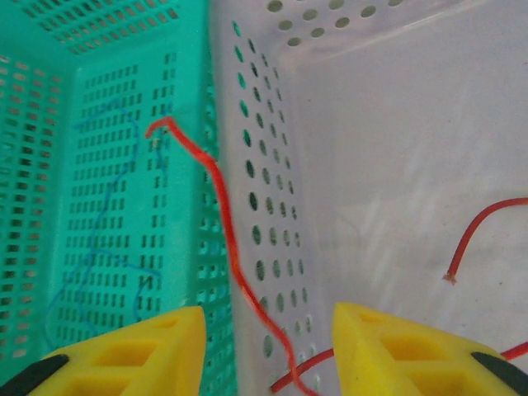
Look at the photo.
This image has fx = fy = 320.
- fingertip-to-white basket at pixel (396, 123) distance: 13.9 cm
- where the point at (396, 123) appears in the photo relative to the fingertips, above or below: above
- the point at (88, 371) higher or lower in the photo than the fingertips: lower
